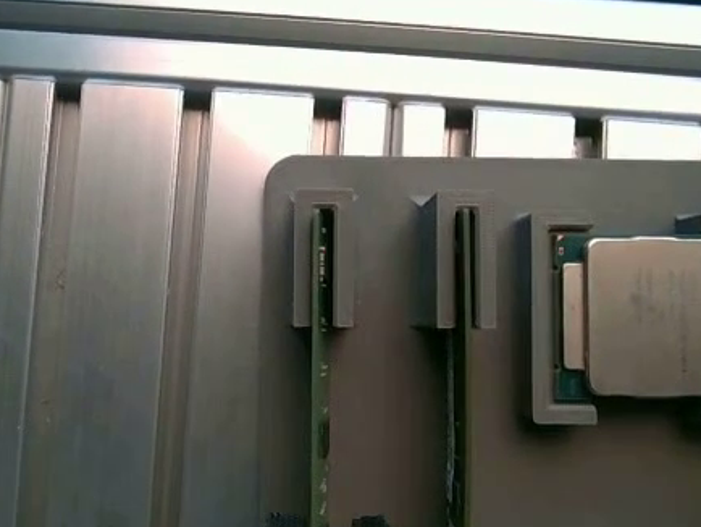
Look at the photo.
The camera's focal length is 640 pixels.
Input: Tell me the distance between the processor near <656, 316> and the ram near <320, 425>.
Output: approximately 9.5 cm
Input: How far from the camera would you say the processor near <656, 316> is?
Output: approximately 17.5 cm
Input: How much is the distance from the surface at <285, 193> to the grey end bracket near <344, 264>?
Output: approximately 3.6 cm
